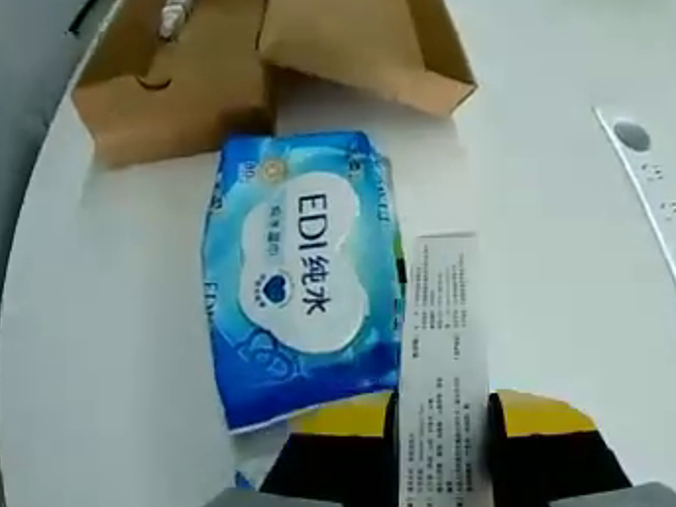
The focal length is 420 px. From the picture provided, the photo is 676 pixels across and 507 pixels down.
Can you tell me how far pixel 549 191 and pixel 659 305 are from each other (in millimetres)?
127

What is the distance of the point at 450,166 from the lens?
30.3 cm

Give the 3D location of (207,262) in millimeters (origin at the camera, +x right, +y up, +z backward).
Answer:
(-83, -7, -254)

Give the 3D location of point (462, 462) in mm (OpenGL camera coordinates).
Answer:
(30, -58, -100)

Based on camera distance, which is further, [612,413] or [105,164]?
[105,164]

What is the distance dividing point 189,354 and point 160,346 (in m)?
0.024

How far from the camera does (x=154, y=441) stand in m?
0.233

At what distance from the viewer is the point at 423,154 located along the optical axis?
12.20 inches

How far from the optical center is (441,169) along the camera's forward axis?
30.3cm

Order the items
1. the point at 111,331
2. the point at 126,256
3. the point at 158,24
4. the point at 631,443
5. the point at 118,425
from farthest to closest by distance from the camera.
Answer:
the point at 158,24 > the point at 126,256 > the point at 111,331 > the point at 118,425 > the point at 631,443

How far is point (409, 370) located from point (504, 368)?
0.141m

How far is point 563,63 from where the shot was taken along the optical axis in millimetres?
353

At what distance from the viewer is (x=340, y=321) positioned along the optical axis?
22.0 centimetres

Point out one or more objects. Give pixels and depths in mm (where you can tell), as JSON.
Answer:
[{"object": "cable slot strip", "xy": [675, 242]}, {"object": "slim white printed card", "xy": [445, 378], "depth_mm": 119}, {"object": "box", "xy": [278, 14], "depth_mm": 271}]

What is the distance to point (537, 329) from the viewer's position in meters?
0.244

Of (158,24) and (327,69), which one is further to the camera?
(158,24)

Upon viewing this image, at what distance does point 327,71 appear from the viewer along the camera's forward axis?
0.261 meters

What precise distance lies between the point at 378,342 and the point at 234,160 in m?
0.148
